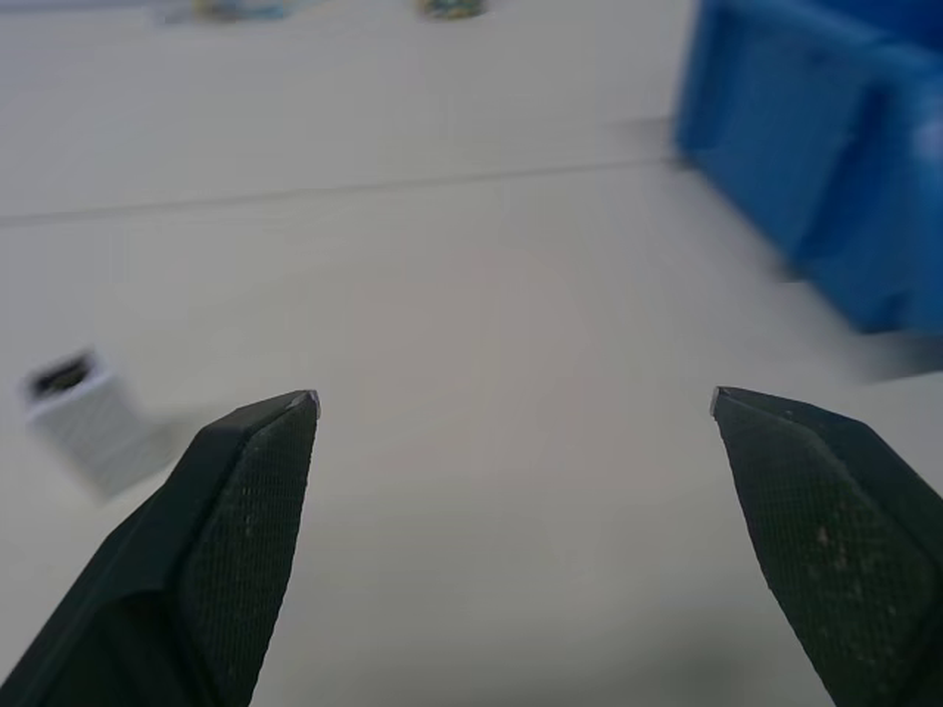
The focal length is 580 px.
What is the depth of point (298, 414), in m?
0.092
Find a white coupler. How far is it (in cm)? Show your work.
Pixel: (84, 423)
Edge pixels: (44, 367), (149, 474)
Size in the image = sqrt((149 - 44)^2 + (474 - 367)^2) = 150 px
Real size: about 3.9 cm
Distance = focal length * real size / size in the image = 580 * 3.9 / 150 = 15.1 cm
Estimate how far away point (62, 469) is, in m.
0.167
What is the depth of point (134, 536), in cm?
6.1
